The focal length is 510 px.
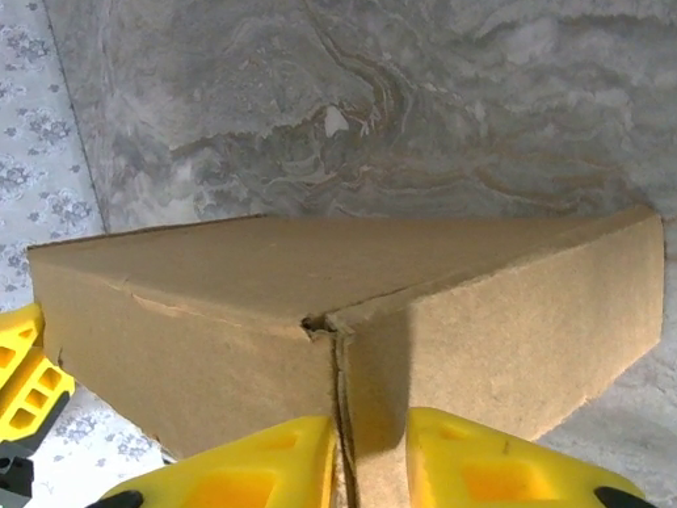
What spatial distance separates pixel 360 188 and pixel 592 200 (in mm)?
140

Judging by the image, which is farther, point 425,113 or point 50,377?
point 50,377

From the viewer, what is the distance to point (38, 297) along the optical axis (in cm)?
27.8

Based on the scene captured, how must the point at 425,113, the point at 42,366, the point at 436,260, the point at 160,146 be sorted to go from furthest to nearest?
the point at 160,146, the point at 42,366, the point at 425,113, the point at 436,260

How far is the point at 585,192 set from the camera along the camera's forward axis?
0.205 metres

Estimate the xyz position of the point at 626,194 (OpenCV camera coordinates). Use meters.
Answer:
(0.112, -0.023, 0.193)

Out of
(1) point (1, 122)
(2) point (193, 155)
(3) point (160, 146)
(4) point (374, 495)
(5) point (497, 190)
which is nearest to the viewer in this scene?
(4) point (374, 495)

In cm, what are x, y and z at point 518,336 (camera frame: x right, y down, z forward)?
(4.6, 2.1, 12.9)

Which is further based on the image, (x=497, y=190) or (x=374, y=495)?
(x=497, y=190)

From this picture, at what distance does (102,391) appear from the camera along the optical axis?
0.677 ft

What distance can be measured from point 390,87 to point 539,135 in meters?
0.091

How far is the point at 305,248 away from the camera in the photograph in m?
0.186

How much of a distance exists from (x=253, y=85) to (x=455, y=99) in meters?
0.180

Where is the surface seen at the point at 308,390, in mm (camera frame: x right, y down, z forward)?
(-5, 25, 96)

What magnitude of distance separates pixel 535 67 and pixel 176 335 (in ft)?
0.576

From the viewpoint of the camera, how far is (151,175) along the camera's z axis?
55.6 cm

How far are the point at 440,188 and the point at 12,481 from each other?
0.917 feet

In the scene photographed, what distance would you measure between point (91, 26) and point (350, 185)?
46.0 cm

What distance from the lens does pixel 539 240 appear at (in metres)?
0.144

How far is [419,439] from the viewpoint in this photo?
0.079m

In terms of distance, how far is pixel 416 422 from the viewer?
0.277 ft

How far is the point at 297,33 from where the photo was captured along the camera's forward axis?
0.321 meters

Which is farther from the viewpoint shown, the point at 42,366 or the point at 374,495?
the point at 42,366
